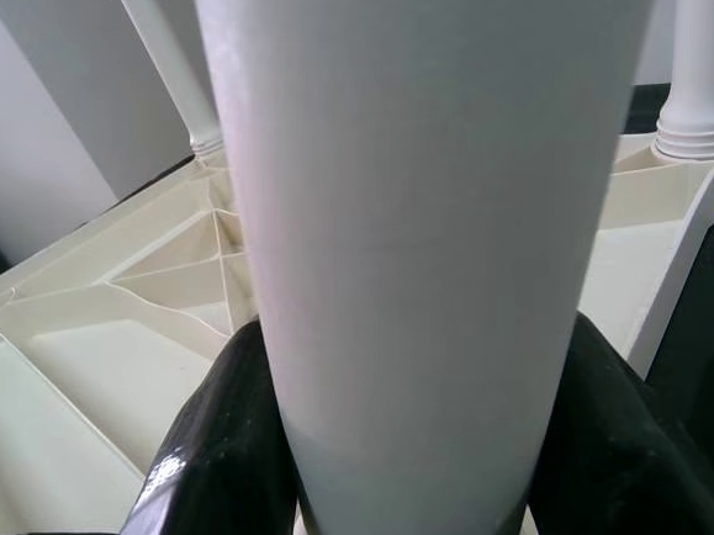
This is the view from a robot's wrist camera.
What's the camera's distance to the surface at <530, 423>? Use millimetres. 59 millimetres or so.
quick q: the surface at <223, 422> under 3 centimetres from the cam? no
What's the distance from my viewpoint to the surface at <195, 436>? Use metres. The camera is 0.058 metres from the surface at <195, 436>.
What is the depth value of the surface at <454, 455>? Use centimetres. Roughly 5.6 centimetres.
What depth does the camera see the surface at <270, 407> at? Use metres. 0.062 metres, roughly.
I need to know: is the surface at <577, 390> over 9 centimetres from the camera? no
